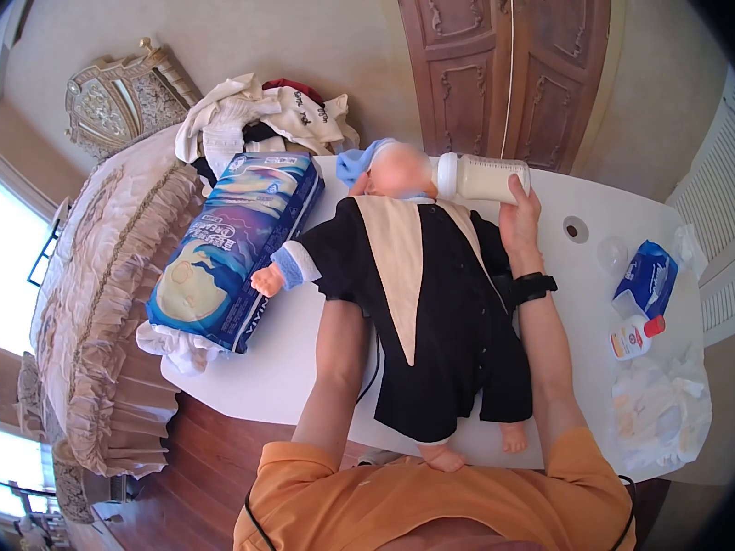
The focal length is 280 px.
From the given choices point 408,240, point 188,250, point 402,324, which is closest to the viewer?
point 402,324

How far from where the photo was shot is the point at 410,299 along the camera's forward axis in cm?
31.9

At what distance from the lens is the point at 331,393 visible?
12.62 inches

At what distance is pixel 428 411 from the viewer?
0.30m

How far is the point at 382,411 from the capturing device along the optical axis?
14.06 inches

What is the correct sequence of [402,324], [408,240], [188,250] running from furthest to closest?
[188,250] → [408,240] → [402,324]

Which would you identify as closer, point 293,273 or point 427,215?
point 293,273

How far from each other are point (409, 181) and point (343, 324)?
0.758 feet

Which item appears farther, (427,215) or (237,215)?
(237,215)

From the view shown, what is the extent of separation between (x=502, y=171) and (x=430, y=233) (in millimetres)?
138

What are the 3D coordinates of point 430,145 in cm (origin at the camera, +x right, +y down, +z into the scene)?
(34.0, -67.8, 135.4)

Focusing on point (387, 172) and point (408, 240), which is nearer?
point (408, 240)

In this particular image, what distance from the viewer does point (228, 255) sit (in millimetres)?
404

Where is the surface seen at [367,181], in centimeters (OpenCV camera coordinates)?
(0.1, -14.4, 42.1)

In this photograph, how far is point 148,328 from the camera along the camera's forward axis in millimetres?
359

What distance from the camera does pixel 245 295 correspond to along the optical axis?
41.3 centimetres

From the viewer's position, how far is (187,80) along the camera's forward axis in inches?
39.33

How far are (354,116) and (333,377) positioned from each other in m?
1.31

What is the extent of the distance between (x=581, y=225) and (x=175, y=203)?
4.963ft

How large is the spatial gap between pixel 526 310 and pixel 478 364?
108 mm

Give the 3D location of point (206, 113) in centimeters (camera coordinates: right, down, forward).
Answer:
(-57.6, -59.3, 78.6)

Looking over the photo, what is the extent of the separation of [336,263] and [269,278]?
8.5cm

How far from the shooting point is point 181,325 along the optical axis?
13.98 inches
